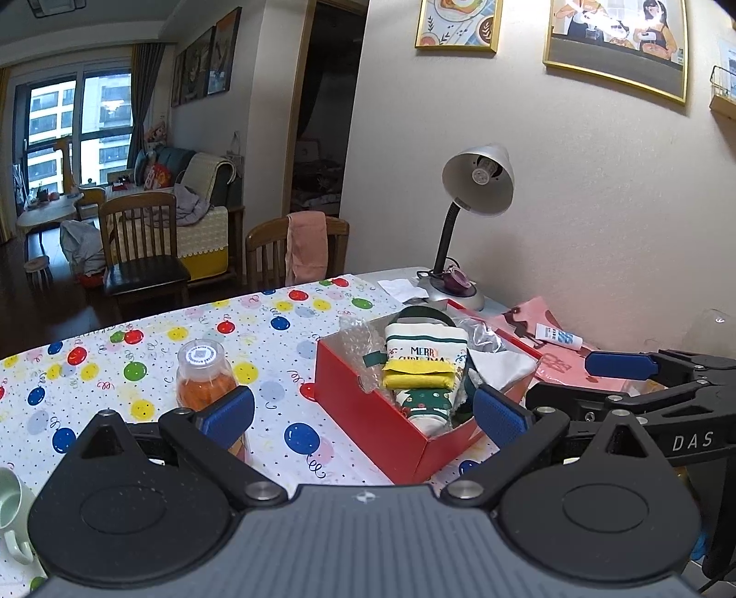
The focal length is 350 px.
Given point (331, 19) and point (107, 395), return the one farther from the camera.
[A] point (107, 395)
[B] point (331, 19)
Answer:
B
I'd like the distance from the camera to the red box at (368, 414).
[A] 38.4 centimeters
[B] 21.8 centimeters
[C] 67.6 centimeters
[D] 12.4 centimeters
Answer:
A
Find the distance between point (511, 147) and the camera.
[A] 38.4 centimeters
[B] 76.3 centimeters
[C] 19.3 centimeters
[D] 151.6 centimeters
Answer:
B
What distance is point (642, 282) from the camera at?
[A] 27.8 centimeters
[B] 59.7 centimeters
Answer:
B
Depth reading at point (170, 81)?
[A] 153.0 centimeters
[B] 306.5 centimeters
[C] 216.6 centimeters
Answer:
B
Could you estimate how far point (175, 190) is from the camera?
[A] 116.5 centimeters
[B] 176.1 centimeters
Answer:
B
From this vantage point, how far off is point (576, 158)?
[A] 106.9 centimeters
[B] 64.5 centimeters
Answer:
B
